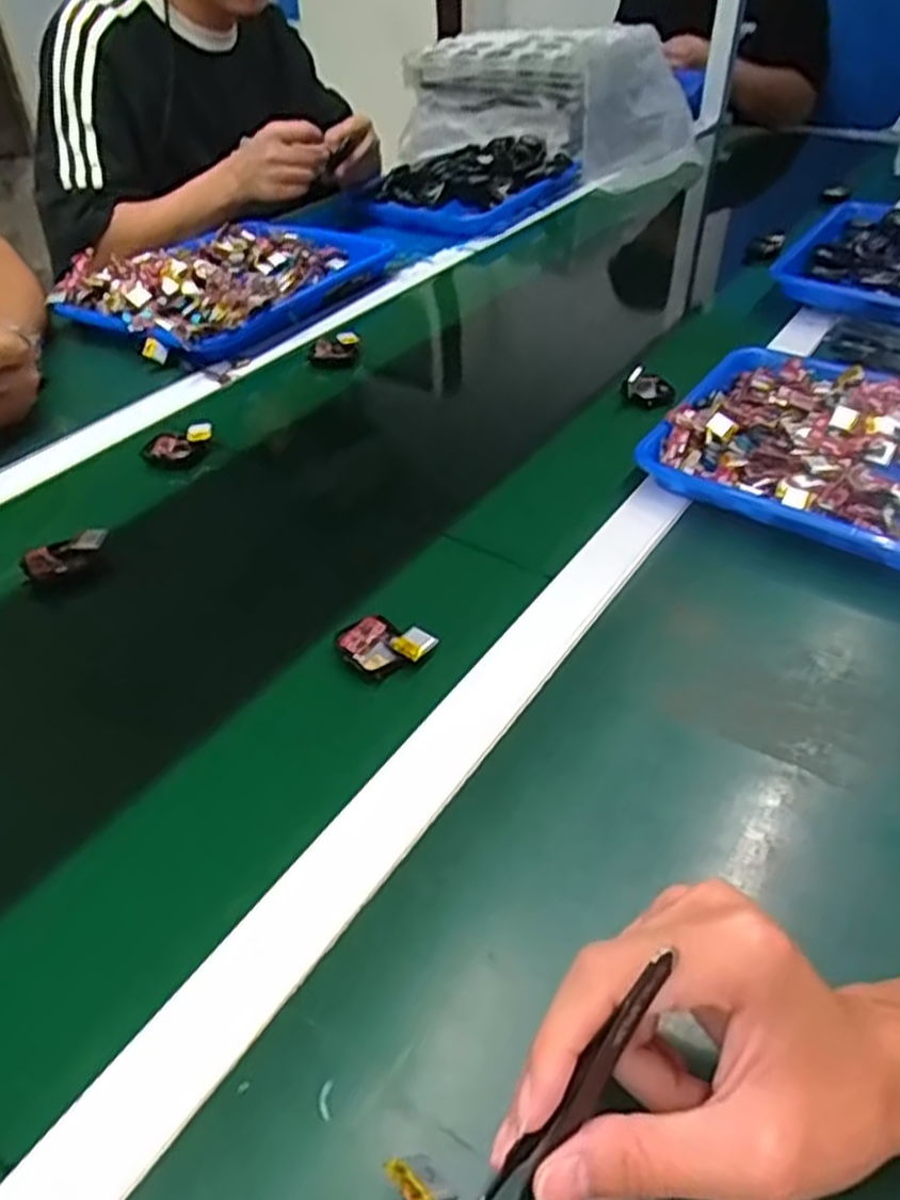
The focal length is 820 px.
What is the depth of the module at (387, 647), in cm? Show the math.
Edge pixels: (343, 659), (422, 629)
Real size ≈ 5.2 cm
Apparent size = √((422 - 343)² + (659 - 629)²) = 85 px
Distance from the camera = focal length · real size / apparent size = 820 · 5.2 / 85 = 50.2 cm
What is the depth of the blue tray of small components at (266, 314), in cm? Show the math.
Edge pixels: (97, 331), (378, 240)
Real size ≈ 33.2 cm
Apparent size = √((378 - 97)² + (331 - 240)²) = 295 px
Distance from the camera = focal length · real size / apparent size = 820 · 33.2 / 295 = 92.3 cm
